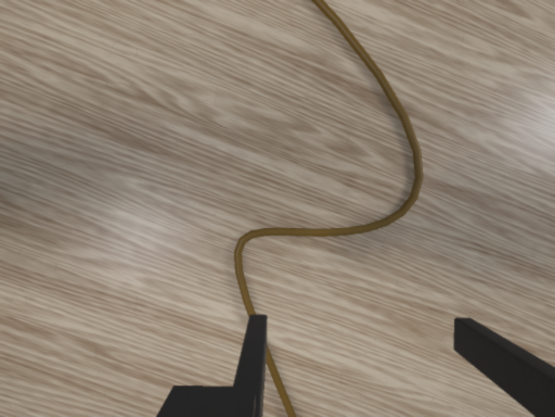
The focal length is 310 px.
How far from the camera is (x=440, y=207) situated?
24.6cm

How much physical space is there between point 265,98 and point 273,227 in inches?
3.84

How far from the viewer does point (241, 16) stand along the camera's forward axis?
23.2 cm

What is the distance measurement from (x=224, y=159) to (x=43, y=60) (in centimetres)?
14.7

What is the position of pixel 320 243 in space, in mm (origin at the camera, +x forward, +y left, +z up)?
(241, -33, -27)

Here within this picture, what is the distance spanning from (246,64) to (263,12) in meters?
0.04

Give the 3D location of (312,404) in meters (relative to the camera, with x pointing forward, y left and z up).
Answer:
(0.245, -0.028, -0.154)

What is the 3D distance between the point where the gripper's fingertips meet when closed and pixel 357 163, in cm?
14.9

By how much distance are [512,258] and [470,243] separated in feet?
0.12

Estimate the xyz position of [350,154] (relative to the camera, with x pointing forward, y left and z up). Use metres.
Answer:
(0.240, -0.056, 0.041)

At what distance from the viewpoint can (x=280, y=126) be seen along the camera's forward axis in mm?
236

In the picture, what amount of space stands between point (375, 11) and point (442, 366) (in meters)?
0.28

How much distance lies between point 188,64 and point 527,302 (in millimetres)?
325

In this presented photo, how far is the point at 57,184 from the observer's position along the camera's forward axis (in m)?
0.23

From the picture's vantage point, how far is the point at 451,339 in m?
0.25

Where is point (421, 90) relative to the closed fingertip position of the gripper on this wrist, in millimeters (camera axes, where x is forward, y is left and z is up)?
(121, -79, 139)

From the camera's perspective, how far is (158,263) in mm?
235

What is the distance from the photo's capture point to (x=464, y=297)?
0.25 metres

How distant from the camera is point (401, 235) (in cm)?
24.5

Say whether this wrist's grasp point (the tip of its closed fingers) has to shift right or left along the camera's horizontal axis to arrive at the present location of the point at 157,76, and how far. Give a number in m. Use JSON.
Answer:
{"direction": "left", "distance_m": 0.120}

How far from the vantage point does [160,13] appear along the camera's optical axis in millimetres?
228
